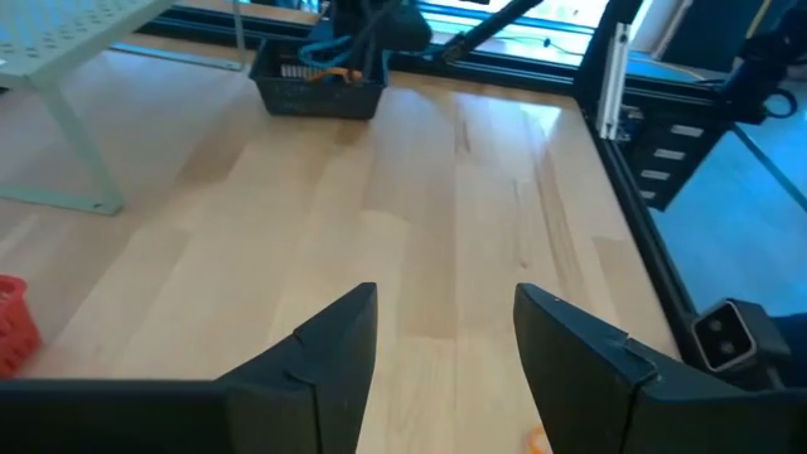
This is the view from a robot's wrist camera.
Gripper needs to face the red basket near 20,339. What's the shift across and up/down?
Translate 25.4 cm left and 9.6 cm down.
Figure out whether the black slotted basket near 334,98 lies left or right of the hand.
Going by the photo, left.
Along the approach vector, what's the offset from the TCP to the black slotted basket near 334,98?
40.6 cm in the pointing direction.
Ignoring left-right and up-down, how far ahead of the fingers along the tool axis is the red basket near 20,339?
11.8 cm.
